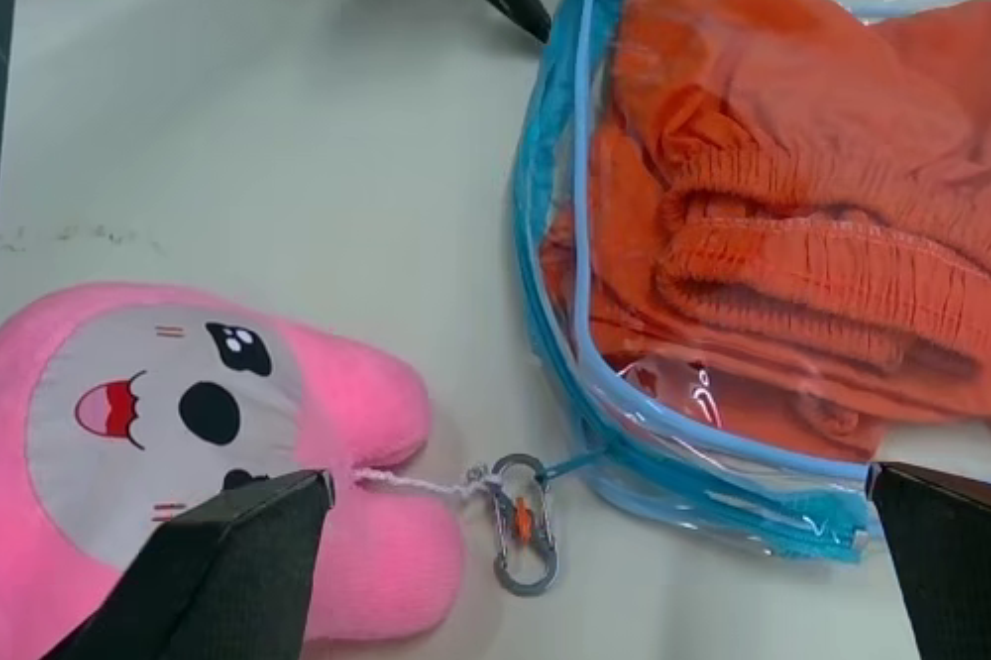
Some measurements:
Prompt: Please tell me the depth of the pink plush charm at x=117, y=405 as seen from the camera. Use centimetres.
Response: About 13.5 centimetres from the camera.

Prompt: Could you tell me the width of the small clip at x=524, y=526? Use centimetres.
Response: Close to 1.2 centimetres.

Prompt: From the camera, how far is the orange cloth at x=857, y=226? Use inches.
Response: 8.0 inches or so.

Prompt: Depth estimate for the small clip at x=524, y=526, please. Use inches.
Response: I'd say 7.2 inches.

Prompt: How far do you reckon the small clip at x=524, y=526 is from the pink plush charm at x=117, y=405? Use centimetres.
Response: It comes to 8.6 centimetres.

